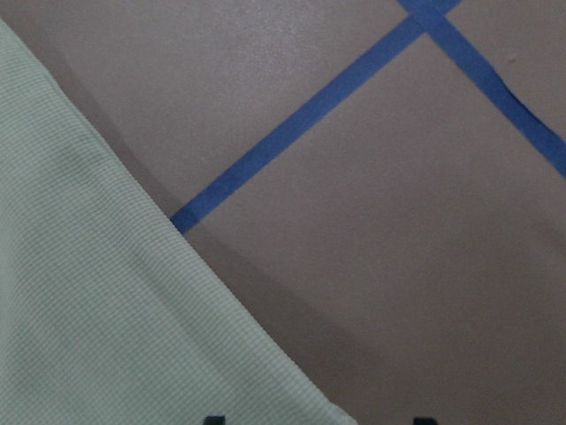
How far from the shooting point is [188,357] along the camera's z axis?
0.164 m

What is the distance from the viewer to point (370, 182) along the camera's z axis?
0.172 m

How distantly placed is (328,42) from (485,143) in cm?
7.9

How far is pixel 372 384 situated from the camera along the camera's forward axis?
0.542 ft

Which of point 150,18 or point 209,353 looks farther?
point 150,18

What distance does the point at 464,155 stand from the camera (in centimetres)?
16.7

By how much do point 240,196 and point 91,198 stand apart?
0.065 meters

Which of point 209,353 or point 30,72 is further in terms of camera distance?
point 30,72

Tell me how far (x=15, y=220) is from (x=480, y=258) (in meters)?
0.194

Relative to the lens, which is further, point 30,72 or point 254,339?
point 30,72

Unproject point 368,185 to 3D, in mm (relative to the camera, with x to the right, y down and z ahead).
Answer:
(35, -11, 172)

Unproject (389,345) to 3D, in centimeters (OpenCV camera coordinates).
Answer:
(4.3, 5.4, 16.5)

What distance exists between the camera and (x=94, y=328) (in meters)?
0.170

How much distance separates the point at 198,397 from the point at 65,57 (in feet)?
0.557

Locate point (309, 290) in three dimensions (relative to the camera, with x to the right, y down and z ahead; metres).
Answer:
(0.011, 0.034, 0.172)

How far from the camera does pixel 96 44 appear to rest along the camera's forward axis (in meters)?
0.198

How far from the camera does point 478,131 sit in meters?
0.167

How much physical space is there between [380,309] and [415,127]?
0.251 ft

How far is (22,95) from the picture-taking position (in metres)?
0.188

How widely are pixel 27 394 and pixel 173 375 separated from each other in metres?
0.066

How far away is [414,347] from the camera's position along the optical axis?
0.537 feet
